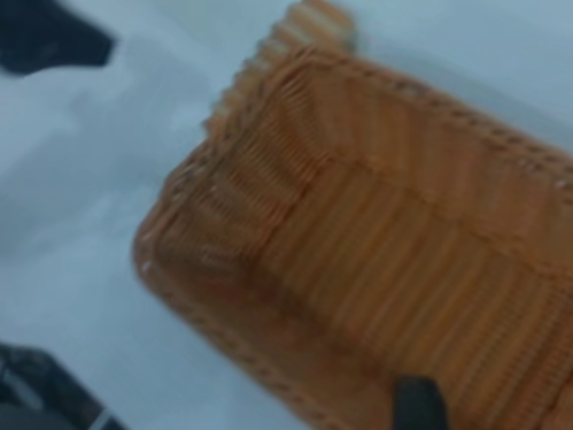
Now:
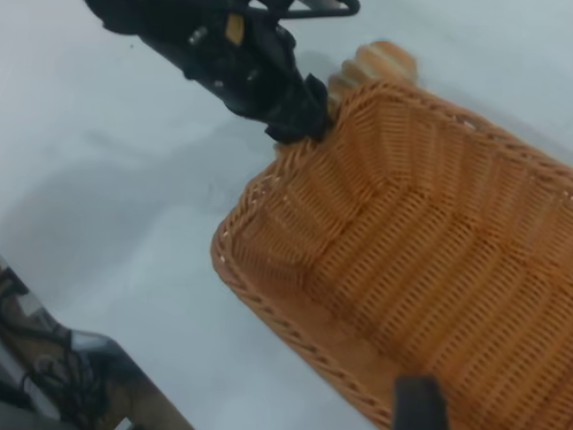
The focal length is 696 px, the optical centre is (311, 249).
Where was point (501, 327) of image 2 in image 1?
[464, 312]
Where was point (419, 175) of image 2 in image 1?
[365, 148]
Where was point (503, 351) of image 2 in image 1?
[467, 339]
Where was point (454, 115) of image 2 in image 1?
[392, 81]
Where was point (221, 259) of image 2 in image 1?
[143, 266]
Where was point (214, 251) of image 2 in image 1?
[134, 258]
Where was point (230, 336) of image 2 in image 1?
[173, 342]
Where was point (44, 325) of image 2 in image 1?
hidden
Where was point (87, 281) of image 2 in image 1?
[17, 291]
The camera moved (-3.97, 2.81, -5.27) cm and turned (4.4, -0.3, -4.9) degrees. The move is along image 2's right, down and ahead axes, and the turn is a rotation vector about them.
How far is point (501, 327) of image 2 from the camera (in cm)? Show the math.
In image 1: (464, 312)
Lens distortion: small
Without the rotation = (464, 312) rotated by (-4.4, 0.3, 4.9) degrees = (461, 380)
Shift in y = 380 − 327 = 53 px
Pixels from centre = 380 − 249 = 131 px
Depth = (focal length × move down − pixels from centre × move ahead) / shift = (696 × 2.81 − 131 × (-5.27)) / 53 = (1955.76 − (-690.37)) / 53 = 2646.13 / 53 = 49.9 cm
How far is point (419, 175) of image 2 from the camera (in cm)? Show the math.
In image 1: (365, 148)
Lens distortion: small
Without the rotation = (365, 148) rotated by (-4.4, 0.3, 4.9) degrees = (374, 207)
Shift in x = 374 − 419 = -45 px
Pixels from centre = 374 − 311 = 63 px
Depth = (focal length × move right − pixels from centre × move ahead) / shift = (696 × (-3.97) − 63 × (-5.27)) / (-45) = (-2763.12 − (-332.01)) / (-45) = -2431.11 / (-45) = 54.0 cm
